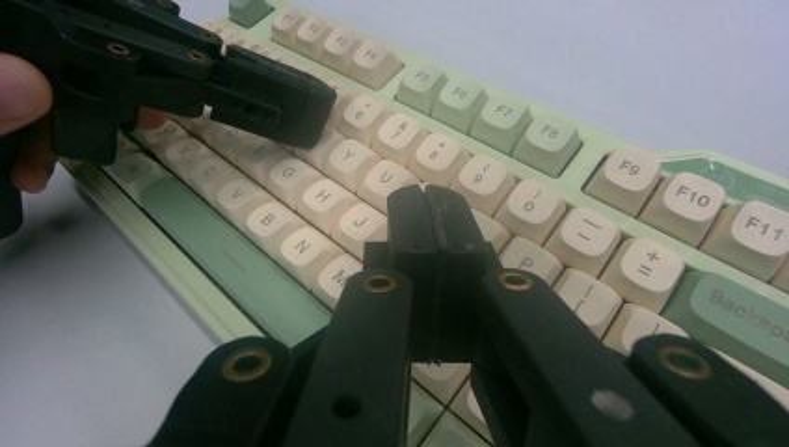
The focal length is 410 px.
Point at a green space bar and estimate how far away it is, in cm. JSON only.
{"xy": [278, 302], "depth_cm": 12.9}
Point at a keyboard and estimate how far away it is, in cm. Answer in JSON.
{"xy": [650, 231], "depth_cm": 12.6}
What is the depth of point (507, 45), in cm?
23.2
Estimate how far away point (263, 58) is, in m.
0.14
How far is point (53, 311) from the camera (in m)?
0.17
